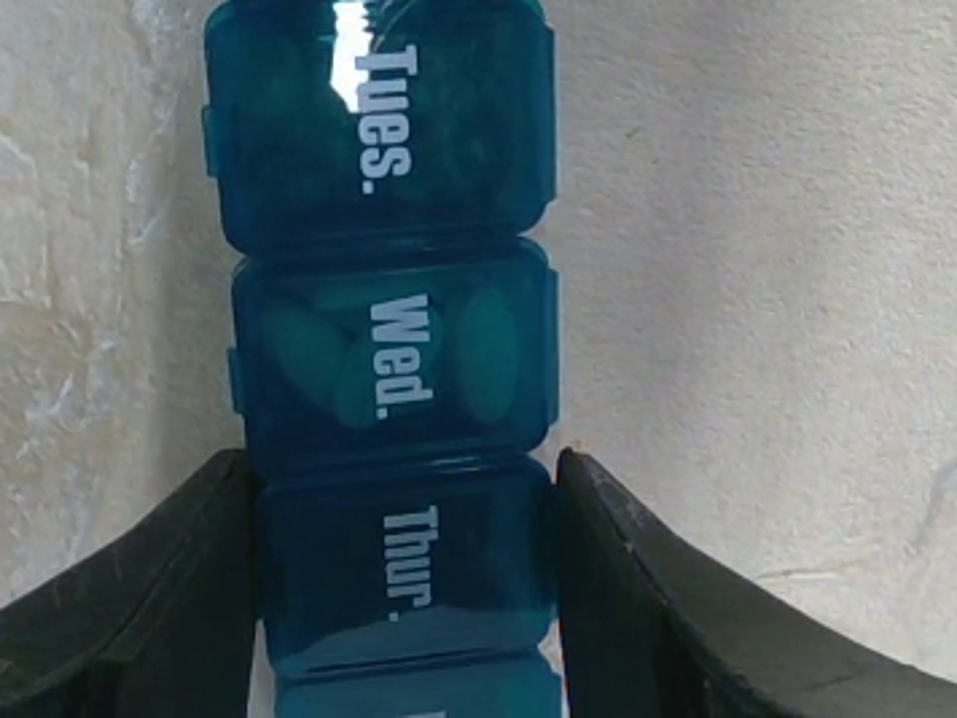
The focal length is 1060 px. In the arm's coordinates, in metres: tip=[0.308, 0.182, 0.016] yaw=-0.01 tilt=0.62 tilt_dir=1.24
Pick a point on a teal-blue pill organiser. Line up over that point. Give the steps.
Teal-blue pill organiser: at (418, 356)
Spot straight below the gripper: (409, 474)
Gap right in the picture ≈ -0.001 m
Gap up in the picture ≈ 0.022 m
Picture right, in the arm's axes = (cos(yaw), sin(yaw)) = (cos(-0.01), sin(-0.01)) = (1.000, -0.010)
Picture up, in the arm's axes = (-sin(yaw), cos(yaw)) = (0.010, 1.000)
Move = gap right * picture right + gap up * picture up = -0.001 * (1.000, -0.010) + 0.022 * (0.010, 1.000) = (-0.001, 0.022) m
New position = tip + move = (0.308, 0.182) + (-0.001, 0.022) = (0.307, 0.204) m
Distance to move = sqrt((-0.001)^2 + 0.022^2) = 0.022 m
Already lined up (within 0.02 m)? 0.022 >= 0.02, so no
